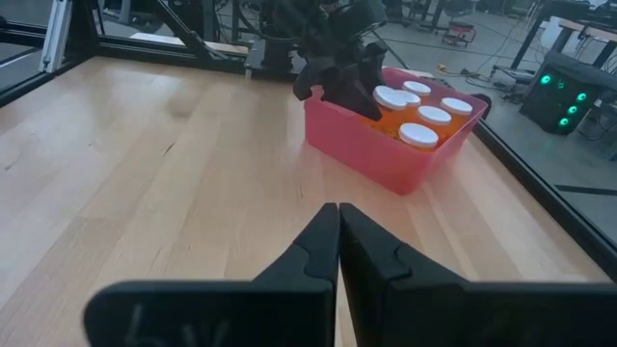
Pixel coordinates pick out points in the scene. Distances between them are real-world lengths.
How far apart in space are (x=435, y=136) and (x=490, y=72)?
167.35 inches

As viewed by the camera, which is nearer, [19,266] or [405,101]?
[19,266]

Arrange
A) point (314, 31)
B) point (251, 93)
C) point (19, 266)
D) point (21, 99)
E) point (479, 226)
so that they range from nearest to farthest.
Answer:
point (19, 266) → point (479, 226) → point (314, 31) → point (21, 99) → point (251, 93)

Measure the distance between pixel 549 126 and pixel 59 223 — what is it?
3.89 metres

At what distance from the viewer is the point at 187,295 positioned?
0.03m

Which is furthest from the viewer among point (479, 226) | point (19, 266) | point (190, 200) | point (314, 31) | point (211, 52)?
point (211, 52)

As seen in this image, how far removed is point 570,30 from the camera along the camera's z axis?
10.202 ft

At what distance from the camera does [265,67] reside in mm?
620

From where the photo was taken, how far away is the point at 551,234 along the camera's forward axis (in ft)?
1.21

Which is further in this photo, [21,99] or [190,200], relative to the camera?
[21,99]

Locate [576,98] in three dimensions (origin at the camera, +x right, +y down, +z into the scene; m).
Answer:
(2.489, -0.691, 2.859)

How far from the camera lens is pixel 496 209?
1.293 ft

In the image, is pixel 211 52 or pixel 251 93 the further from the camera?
pixel 211 52

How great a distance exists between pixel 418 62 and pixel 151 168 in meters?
3.84

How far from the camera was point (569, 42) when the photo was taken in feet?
10.32

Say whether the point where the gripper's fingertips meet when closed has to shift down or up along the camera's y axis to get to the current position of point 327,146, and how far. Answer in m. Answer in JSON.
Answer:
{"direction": "up", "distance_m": 0.055}

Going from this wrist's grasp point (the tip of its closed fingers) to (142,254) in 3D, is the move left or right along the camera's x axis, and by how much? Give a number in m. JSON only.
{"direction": "left", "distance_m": 0.148}

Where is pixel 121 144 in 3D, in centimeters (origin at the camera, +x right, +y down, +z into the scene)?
(-22.8, -3.6, 38.0)

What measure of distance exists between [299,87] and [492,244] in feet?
0.93

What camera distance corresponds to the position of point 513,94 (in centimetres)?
369.2

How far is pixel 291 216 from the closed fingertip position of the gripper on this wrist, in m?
0.22

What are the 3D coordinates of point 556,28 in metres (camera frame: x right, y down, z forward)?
(2.635, -1.531, 3.262)

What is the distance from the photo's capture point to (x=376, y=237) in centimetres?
8.1

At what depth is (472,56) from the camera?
4.14 metres

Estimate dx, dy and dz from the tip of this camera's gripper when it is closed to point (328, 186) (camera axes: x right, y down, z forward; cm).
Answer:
(1.4, -0.3, 26.9)

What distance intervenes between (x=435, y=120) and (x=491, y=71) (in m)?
4.22

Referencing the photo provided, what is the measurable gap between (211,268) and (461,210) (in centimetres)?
29.6
